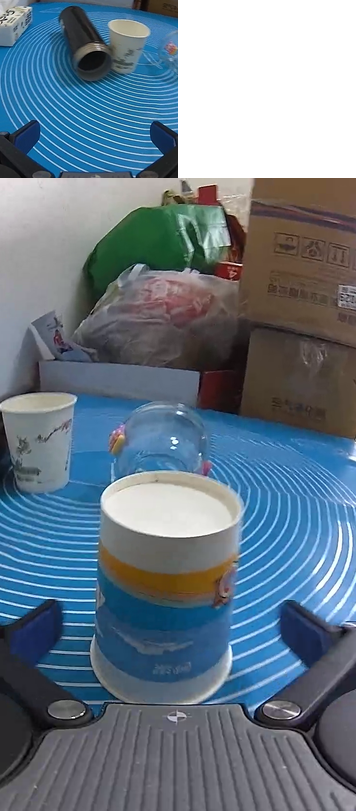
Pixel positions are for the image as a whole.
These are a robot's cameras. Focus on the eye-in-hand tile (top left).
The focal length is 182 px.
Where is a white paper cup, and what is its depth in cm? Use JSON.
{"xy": [127, 49], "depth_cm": 28.5}
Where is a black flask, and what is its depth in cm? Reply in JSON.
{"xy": [86, 42], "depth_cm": 26.9}
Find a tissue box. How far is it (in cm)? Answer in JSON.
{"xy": [5, 26], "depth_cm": 33.0}
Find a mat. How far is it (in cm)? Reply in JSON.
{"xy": [47, 95], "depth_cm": 26.2}
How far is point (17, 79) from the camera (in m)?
0.281
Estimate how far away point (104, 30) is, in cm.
46.4
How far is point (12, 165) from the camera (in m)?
0.066
